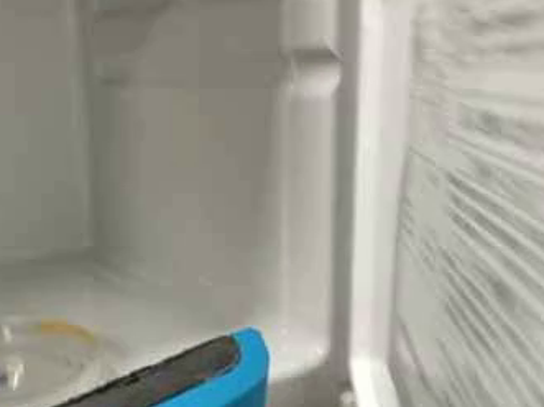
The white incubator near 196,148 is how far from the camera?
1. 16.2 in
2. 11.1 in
1.
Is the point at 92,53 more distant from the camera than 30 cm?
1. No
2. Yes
2.
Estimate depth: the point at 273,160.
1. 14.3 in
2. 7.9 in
1.
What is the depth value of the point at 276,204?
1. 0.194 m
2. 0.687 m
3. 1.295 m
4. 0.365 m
4.
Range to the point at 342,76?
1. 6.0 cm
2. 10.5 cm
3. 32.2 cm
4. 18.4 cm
3.
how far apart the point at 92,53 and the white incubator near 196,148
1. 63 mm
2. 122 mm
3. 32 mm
2.
